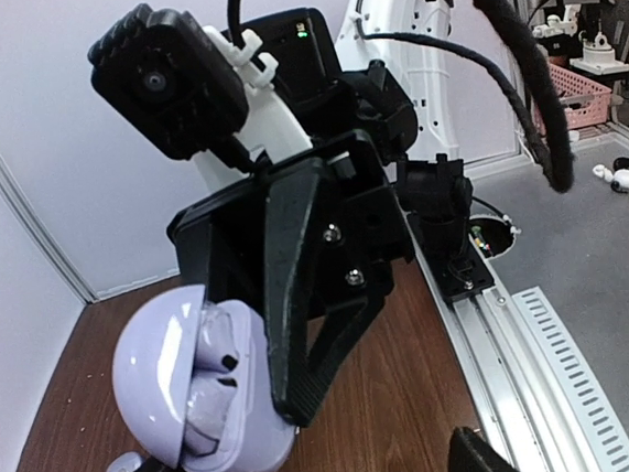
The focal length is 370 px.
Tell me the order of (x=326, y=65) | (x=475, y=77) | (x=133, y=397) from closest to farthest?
(x=133, y=397)
(x=326, y=65)
(x=475, y=77)

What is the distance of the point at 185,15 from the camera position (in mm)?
96

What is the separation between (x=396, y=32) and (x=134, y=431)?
0.319 meters

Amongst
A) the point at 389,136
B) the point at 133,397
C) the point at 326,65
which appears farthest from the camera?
the point at 389,136

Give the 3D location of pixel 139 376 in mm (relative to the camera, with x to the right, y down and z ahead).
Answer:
(-38, 30, 70)

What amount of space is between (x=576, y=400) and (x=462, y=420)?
11.8 centimetres

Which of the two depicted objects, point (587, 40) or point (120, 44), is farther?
point (587, 40)

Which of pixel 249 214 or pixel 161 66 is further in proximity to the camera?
pixel 249 214

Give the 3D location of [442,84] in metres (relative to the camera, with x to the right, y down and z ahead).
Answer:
(0.142, -0.172, 0.379)

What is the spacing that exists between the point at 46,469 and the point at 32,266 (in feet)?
1.432

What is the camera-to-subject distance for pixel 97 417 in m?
0.451

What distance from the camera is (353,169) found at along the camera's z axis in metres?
0.143

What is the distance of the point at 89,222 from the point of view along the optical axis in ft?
2.263

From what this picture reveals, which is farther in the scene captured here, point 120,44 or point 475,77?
point 475,77

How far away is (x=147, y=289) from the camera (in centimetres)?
69.9

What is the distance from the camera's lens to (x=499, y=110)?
60.3 centimetres

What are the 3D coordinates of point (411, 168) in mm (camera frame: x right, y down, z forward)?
(111, -79, 414)

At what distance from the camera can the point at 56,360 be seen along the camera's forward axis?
0.624 metres

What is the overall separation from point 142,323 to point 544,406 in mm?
357

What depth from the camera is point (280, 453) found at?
80 mm

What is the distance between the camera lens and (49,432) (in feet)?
1.471

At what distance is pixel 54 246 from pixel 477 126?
92.4 centimetres

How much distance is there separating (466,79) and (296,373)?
63.4 cm
